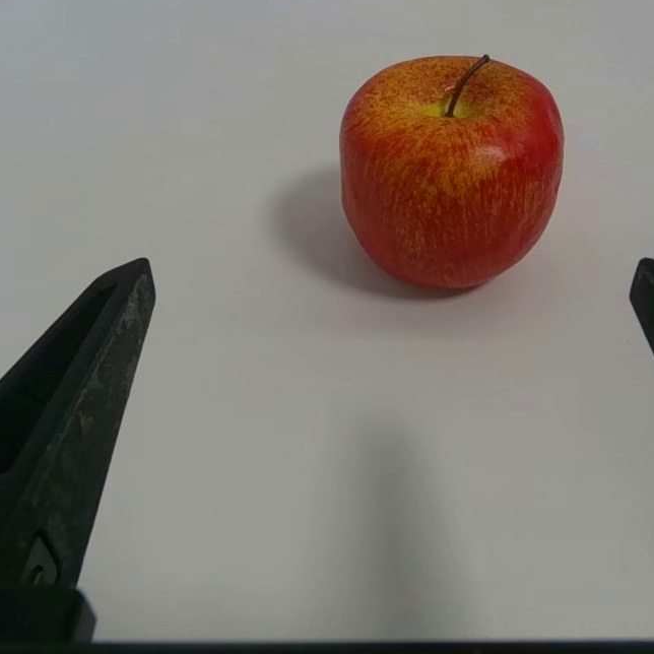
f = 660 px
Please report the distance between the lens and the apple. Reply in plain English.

Approximately 7.8 inches.

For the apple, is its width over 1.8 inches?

Yes

